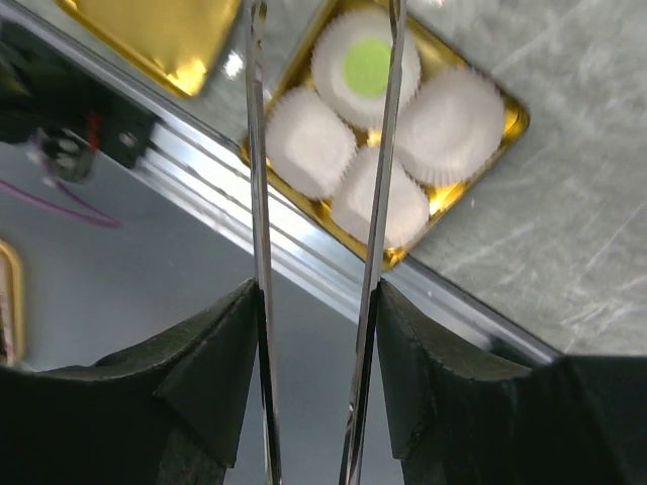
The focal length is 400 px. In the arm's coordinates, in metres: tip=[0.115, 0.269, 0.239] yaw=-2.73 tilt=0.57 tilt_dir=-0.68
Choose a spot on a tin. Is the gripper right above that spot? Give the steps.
Tin: at (511, 112)
Where the gripper would land: (399, 173)
Gap right in the image ≈ 0.081 m
Gap up in the image ≈ 0.053 m
Image right, in the arm's axes = (cos(yaw), sin(yaw)) = (cos(-2.73), sin(-2.73)) = (-0.916, -0.400)
Image up, in the arm's axes = (-sin(yaw), cos(yaw)) = (0.400, -0.916)
Move = gap right × image right + gap up × image up = 0.081 × (-0.916, -0.400) + 0.053 × (0.400, -0.916) = (-0.053, -0.081) m
New position = tip + move = (0.115, 0.269) + (-0.053, -0.081) = (0.062, 0.188) m
Length of the move = √((-0.053)² + (-0.081)²) = 0.097 m
Lined up (within 0.02 m)? 0.097 ≥ 0.02, so no
